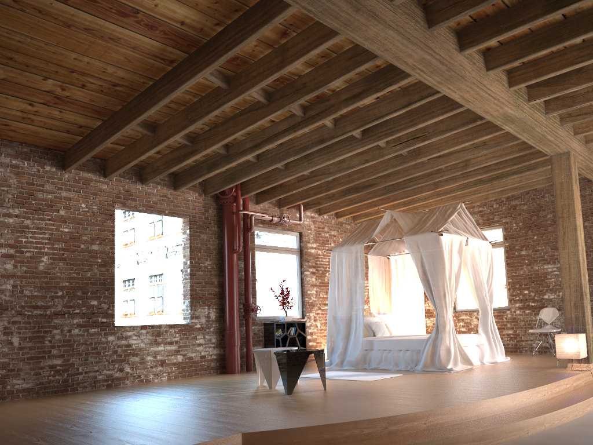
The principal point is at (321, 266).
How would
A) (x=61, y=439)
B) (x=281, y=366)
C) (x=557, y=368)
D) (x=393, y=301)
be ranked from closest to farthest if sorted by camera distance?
(x=61, y=439) < (x=281, y=366) < (x=557, y=368) < (x=393, y=301)

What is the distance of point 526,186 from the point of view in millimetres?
10399

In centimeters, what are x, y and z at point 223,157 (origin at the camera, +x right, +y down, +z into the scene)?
(-147, -162, 762)

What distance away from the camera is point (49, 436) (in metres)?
4.11

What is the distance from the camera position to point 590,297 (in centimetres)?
953

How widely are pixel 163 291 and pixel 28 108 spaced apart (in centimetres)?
2432

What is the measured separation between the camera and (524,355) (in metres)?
9.81

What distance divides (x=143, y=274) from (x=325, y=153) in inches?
1012

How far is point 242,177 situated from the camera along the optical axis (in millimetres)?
8231

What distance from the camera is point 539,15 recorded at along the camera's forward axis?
451cm

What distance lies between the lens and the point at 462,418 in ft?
15.5

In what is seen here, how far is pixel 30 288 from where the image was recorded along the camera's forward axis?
6.76 metres

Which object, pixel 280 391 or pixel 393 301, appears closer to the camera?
pixel 280 391

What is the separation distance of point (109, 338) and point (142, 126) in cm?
310

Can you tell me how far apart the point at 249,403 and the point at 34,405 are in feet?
8.67

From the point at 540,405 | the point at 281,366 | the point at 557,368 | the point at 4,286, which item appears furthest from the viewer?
the point at 557,368

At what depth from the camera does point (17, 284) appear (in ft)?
21.8

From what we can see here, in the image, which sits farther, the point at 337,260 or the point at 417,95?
the point at 337,260

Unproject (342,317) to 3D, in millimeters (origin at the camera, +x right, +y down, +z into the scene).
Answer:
(364, 893, 8932)

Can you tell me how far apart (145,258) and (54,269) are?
24995 mm

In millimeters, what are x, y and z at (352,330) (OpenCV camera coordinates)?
(533, 1107, 8860)

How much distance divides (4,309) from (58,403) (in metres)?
1.53

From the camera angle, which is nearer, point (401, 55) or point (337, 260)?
point (401, 55)
